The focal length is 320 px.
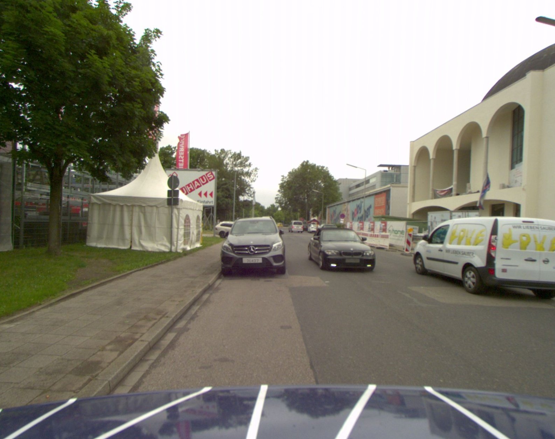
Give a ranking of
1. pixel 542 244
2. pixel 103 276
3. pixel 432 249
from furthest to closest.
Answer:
pixel 432 249 → pixel 103 276 → pixel 542 244

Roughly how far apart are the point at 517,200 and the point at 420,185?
53.7 ft

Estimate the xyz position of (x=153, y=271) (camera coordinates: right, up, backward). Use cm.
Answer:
(-384, -160, -964)

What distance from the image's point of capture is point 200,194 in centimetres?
2544

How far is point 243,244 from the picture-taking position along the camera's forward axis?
9037 mm

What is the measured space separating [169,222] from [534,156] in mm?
22708

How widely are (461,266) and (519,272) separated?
1484 mm

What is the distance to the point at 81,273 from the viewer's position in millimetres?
8640

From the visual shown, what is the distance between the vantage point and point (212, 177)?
2550 cm

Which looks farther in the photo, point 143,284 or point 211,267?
point 211,267

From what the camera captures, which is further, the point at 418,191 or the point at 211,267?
the point at 418,191

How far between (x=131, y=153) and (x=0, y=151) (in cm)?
366

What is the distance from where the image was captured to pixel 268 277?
9656 mm

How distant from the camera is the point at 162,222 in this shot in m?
13.6

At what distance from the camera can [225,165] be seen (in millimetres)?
77956

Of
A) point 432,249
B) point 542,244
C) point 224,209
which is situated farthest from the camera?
point 224,209

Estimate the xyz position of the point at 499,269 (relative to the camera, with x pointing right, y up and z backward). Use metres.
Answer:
(4.38, -1.01, -6.50)

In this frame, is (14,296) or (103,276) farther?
(103,276)

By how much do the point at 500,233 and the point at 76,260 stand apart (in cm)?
1210

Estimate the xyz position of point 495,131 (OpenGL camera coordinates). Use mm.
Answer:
(18010, 7284, -27486)

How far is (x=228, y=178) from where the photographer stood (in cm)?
7860

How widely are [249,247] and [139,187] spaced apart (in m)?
8.09

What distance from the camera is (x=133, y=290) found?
23.4 feet
